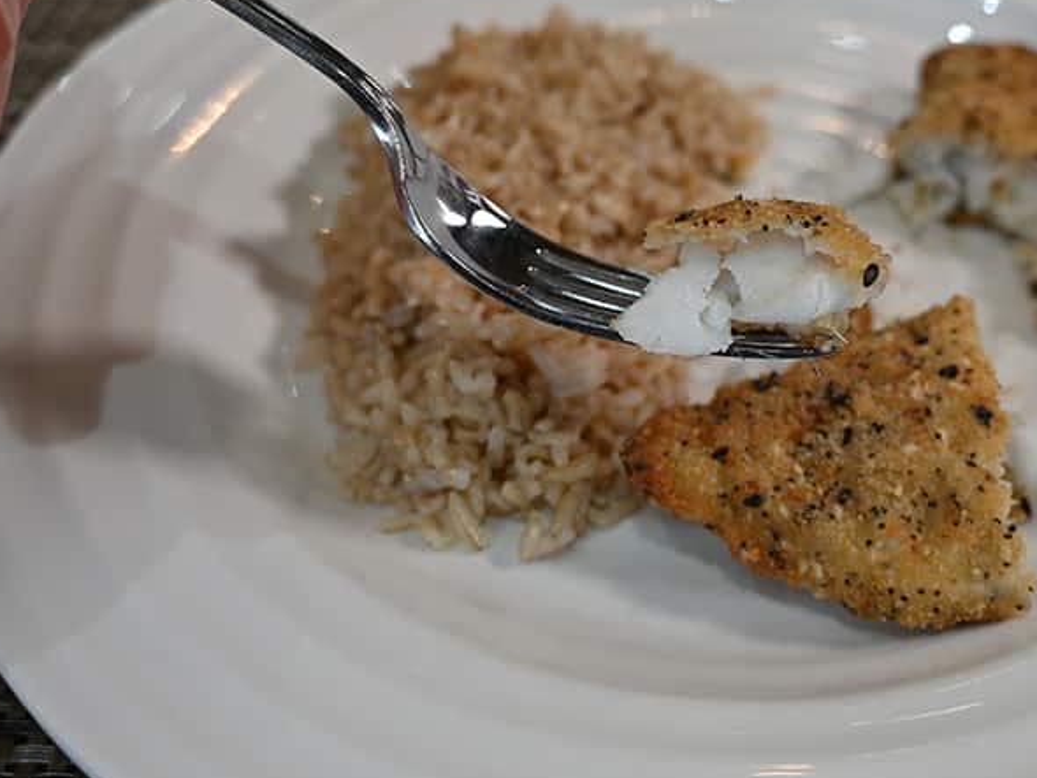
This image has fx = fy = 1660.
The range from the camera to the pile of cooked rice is twenty-eight centimetres.
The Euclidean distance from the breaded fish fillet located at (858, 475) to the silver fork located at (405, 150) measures nine centimetres.
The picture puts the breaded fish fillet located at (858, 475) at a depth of twenty-six centimetres.
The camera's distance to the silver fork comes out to twenty-six centimetres.
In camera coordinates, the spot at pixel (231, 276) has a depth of thirty centimetres.
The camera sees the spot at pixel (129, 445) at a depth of twenty-six centimetres.
